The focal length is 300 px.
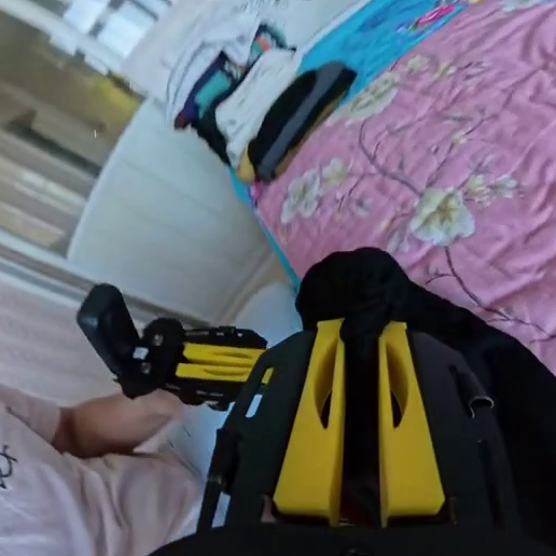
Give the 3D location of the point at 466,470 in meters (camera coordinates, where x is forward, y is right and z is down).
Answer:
(0.050, 0.041, 0.043)

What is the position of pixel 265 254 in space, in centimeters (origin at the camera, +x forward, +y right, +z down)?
(192.5, -8.0, -14.7)

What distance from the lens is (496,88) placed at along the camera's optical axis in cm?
38.1

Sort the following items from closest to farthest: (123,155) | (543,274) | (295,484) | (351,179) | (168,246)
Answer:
(295,484)
(543,274)
(351,179)
(123,155)
(168,246)

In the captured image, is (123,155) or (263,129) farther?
(123,155)

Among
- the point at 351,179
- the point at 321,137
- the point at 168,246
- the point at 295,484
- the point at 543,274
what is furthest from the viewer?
the point at 168,246

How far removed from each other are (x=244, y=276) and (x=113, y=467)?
1666mm

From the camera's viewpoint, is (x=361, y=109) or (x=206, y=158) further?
(x=206, y=158)

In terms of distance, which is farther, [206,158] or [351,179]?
[206,158]

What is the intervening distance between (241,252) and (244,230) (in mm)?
150

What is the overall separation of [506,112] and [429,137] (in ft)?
0.454

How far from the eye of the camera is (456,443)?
56 mm

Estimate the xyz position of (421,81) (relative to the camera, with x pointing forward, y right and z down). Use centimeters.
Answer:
(54.2, 28.2, -44.6)

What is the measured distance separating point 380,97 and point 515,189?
448 millimetres

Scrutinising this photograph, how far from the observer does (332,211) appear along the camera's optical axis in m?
0.561

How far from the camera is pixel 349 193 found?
1.777ft

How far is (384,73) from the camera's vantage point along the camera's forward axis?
2.203 feet

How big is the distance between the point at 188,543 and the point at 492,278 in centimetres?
36.6

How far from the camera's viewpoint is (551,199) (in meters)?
0.261

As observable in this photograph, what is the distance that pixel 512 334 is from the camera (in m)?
0.249

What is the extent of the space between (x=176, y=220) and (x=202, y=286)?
46.6 cm

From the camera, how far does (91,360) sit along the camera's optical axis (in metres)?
1.421

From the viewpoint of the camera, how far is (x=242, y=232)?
178.3cm
